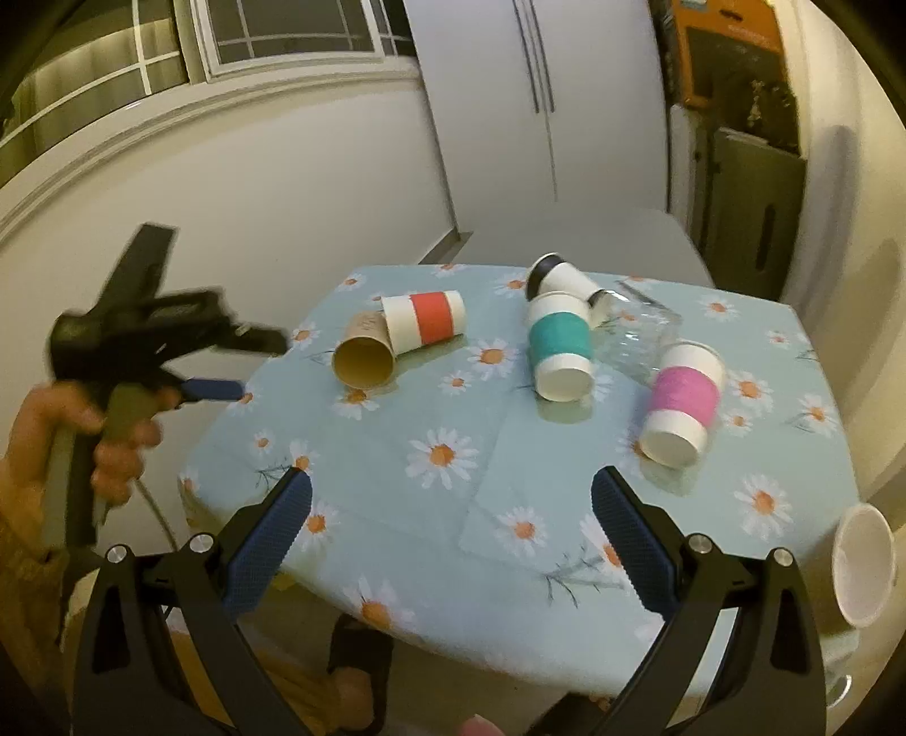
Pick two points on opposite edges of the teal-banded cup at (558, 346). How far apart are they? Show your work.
Physical size ≈ 5.9 cm
Endpoints: (528, 347), (591, 345)
Size in pixels = √((591 - 528)² + (347 - 345)²) = 63 px
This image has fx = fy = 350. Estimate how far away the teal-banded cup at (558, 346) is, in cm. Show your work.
Depth = focal length × physical size / size in pixels = 350 × 5.9 / 63 = 32.8 cm
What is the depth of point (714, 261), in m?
0.802
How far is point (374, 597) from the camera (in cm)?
22.1
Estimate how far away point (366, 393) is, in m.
0.388
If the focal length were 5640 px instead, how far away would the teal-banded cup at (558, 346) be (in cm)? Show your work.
Depth = focal length × physical size / size in pixels = 5640 × 5.9 / 63 = 528.2 cm
